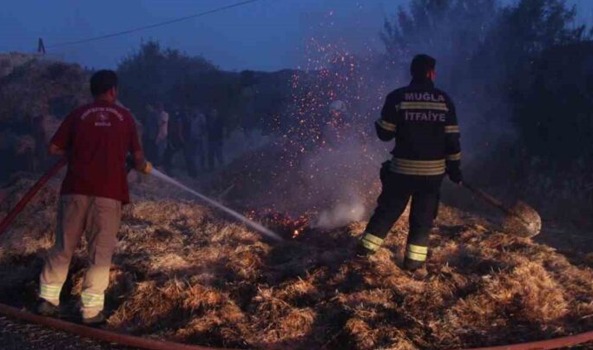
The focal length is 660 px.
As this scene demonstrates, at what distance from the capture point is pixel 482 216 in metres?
9.01

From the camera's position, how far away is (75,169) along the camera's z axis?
188 inches

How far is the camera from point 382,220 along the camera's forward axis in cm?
564

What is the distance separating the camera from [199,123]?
16839 mm

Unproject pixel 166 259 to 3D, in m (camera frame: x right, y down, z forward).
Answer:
(-1.14, 0.74, 5.75)

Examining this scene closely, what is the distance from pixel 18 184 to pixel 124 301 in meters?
4.03

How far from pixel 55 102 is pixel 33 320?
930cm

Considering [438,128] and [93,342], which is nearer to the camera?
[93,342]

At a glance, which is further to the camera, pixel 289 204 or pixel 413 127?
pixel 289 204

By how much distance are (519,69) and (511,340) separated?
8067 mm

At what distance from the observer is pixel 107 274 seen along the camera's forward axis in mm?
4825

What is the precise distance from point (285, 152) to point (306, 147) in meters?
0.38

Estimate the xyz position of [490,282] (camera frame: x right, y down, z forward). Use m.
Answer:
(1.49, 0.83, 5.17)

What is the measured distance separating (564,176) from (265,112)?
41.7 feet

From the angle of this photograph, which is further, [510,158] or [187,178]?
[187,178]

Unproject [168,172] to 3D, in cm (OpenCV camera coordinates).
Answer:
(-306, -6, 1569)

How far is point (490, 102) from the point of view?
11812 millimetres

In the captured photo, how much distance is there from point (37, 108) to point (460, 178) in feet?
32.2

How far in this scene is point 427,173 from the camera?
5566 millimetres

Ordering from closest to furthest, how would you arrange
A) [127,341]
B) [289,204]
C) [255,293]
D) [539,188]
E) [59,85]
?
[127,341] → [255,293] → [289,204] → [539,188] → [59,85]

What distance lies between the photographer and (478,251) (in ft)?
20.0

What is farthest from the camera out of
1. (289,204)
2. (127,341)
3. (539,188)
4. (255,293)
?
(539,188)

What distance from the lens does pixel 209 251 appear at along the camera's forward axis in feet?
20.1
